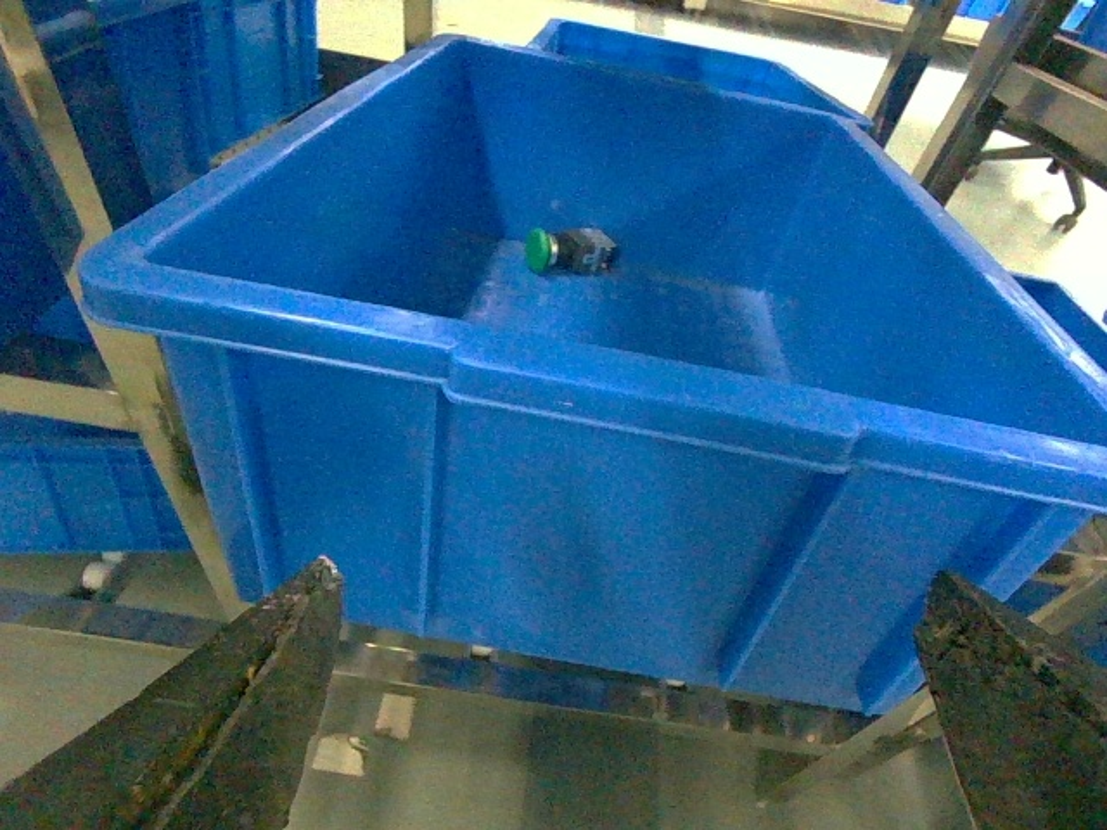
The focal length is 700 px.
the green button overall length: 83 mm
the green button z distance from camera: 616 mm
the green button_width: 42 mm
